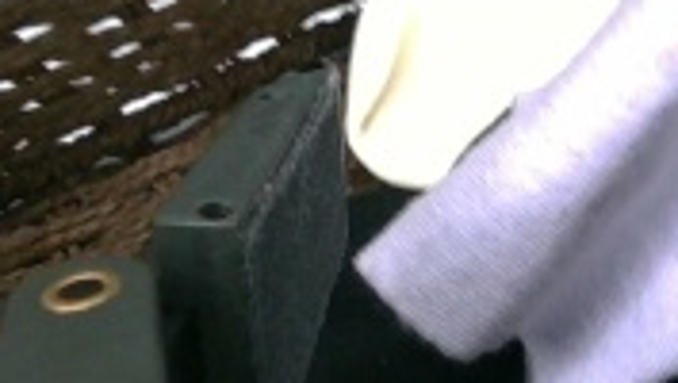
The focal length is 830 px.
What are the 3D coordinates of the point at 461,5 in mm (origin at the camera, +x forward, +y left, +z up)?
(200, -30, 46)

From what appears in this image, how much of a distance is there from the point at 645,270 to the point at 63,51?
13.6 cm

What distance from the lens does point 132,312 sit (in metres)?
0.069

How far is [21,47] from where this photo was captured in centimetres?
19.2

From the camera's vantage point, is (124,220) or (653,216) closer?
(653,216)

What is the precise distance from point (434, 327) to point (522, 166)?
2.7 cm

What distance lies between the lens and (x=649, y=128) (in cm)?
11.8

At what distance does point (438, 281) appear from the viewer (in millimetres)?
123

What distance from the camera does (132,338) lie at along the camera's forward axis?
0.217 ft

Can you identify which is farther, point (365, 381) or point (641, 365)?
point (365, 381)

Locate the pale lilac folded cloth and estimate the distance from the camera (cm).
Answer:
[660,201], 12.8 cm

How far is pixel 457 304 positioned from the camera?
0.123 meters

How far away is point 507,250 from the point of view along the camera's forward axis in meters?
0.121

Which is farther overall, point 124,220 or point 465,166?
point 124,220

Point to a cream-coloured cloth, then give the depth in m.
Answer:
(476, 36), 0.197 m

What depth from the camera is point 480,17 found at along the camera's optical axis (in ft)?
0.652

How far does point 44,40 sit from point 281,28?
0.055 meters

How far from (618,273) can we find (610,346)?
0.014m

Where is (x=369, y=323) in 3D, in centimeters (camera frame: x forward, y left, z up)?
(17.1, -0.7, -2.6)
